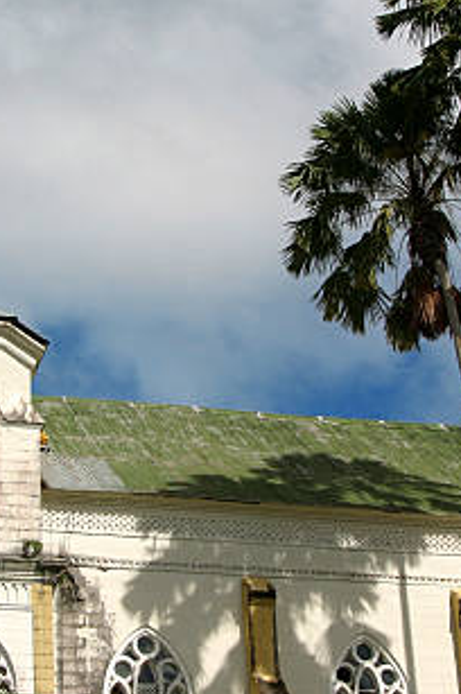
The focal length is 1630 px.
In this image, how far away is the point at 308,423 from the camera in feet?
123

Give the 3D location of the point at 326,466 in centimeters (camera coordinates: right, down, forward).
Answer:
(206, 257, 3500)

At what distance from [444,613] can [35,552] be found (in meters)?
8.66

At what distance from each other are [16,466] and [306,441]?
8.59 m

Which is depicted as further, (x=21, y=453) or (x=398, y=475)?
(x=398, y=475)

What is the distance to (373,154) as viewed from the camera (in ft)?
98.6

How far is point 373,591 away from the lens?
32220 mm

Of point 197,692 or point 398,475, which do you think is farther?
point 398,475

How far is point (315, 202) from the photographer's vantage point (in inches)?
1215

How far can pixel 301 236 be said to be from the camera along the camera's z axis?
3077 cm

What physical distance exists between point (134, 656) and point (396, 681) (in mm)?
5342

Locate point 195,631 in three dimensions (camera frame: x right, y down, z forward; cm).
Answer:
(-65, 530, 3036)

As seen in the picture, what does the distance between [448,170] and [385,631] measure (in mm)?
9066

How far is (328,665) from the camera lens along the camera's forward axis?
102 feet

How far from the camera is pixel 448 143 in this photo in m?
29.9

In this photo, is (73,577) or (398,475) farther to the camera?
(398,475)

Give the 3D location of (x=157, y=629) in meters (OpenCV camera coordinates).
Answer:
(-1.36, 5.22, 30.11)

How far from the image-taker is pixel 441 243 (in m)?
29.8

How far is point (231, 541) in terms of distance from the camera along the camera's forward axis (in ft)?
103

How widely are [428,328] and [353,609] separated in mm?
5830

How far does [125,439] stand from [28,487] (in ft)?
14.3
